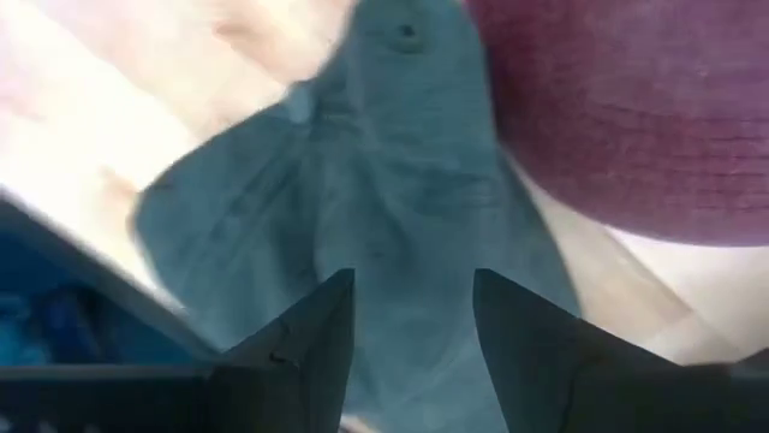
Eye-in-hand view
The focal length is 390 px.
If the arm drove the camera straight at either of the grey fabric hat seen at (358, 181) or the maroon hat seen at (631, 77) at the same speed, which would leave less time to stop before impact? the maroon hat
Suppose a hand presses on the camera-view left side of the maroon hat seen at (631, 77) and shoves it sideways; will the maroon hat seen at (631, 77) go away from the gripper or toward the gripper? away from the gripper
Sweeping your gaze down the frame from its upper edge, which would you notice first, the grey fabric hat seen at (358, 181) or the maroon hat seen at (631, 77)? the maroon hat
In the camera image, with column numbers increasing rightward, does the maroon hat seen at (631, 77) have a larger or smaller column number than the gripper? larger
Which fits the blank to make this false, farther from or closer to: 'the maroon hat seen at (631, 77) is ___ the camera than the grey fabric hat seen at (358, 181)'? farther from
